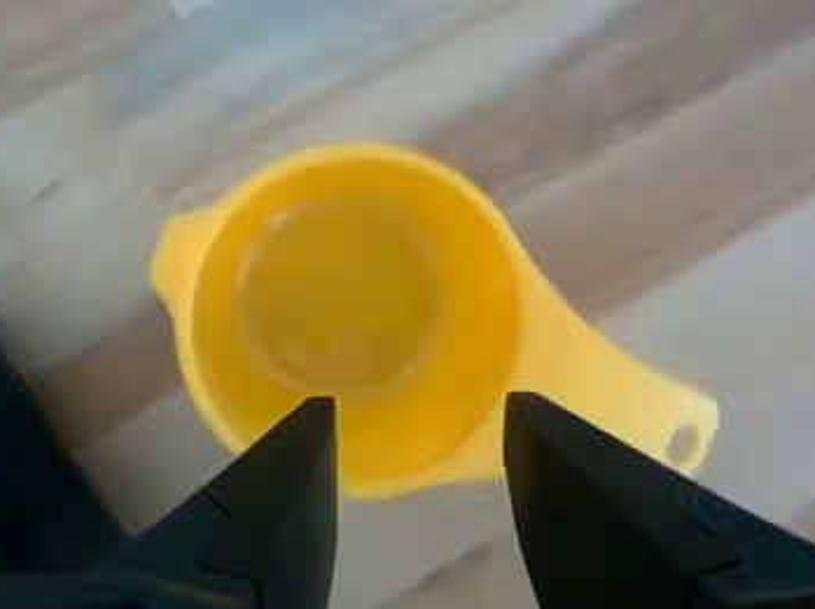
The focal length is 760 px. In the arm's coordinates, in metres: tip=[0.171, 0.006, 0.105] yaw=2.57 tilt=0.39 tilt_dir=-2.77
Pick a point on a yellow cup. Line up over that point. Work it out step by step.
Yellow cup: at (356, 313)
Spot straight below the gripper: (300, 351)
Error right in the picture ≈ 0.016 m
Error up in the picture ≈ 0.010 m
Picture right, in the arm's axes = (cos(yaw), sin(yaw)) = (cos(2.57), sin(2.57)) = (-0.841, 0.541)
Picture up, in the arm's axes = (-sin(yaw), cos(yaw)) = (-0.541, -0.841)
Move = error right · picture right + error up · picture up = 0.016 · (-0.841, 0.541) + 0.010 · (-0.541, -0.841) = (-0.019, 0.000) m
Goal = tip + move = (0.171, 0.006) + (-0.019, 0.000) = (0.152, 0.006) m
Distance to move = √((-0.019)² + 0.000²) = 0.019 m
Lined up before moving (within 0.02 m)? 0.019 < 0.02, so yes
